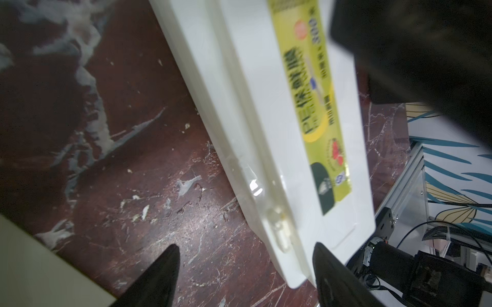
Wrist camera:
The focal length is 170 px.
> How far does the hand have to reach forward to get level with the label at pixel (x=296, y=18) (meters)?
0.040
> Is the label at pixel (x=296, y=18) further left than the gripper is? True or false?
false
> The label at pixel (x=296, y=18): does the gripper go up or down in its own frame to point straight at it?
up
